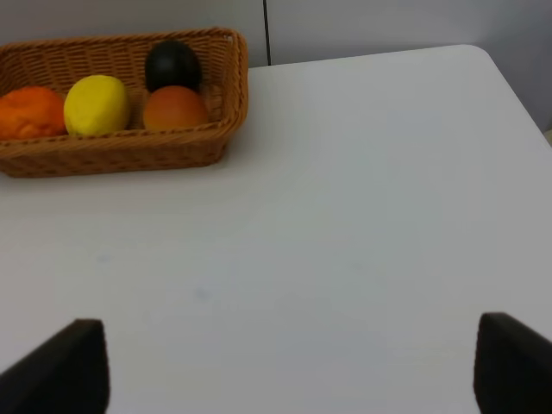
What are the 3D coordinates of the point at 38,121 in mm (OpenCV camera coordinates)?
(-232, -85, 515)

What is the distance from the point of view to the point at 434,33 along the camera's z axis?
0.681 m

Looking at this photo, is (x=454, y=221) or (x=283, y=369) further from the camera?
(x=454, y=221)

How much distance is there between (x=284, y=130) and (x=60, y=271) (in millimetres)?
266

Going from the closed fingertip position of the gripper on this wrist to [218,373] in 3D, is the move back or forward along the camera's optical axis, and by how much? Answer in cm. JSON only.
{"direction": "forward", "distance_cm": 27.3}

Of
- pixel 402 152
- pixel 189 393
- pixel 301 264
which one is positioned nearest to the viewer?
pixel 189 393

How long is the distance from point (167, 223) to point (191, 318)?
0.346ft

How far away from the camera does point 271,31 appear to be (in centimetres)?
67.3

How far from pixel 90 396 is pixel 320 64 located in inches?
23.34

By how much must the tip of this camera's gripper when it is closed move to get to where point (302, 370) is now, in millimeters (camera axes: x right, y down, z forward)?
(16, 91, 273)

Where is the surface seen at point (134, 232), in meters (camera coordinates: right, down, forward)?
(-0.132, 0.022, 0.485)

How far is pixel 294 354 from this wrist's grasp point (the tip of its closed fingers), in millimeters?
293

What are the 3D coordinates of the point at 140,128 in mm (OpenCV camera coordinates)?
(-152, -89, 583)

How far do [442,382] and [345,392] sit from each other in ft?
0.233

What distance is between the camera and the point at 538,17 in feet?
2.212

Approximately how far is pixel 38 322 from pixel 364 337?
0.260 m

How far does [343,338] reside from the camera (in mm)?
409

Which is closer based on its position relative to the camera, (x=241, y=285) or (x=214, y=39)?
(x=241, y=285)

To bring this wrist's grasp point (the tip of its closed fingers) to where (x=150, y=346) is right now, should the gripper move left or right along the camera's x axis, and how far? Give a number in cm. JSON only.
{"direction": "left", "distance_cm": 10.1}

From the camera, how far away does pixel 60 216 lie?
1.643 ft

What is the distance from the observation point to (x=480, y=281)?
439mm

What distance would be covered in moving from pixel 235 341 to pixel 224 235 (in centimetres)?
10.6

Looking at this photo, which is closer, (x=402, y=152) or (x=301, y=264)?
(x=301, y=264)

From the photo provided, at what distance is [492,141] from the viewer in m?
0.555

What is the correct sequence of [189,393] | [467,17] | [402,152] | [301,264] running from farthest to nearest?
[467,17]
[402,152]
[301,264]
[189,393]

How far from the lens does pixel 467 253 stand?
18.09 inches

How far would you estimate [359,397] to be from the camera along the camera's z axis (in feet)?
1.243
